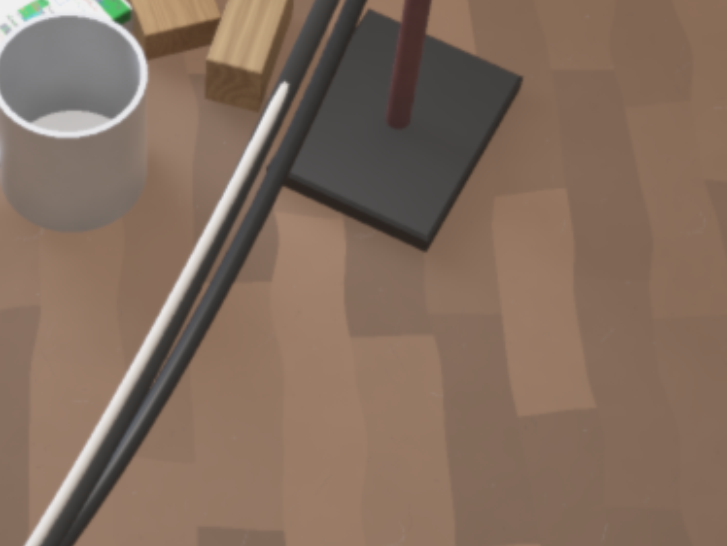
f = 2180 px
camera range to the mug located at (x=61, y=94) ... 117 cm
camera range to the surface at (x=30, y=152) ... 109 cm
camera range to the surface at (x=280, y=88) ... 91 cm
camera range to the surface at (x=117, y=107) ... 117 cm
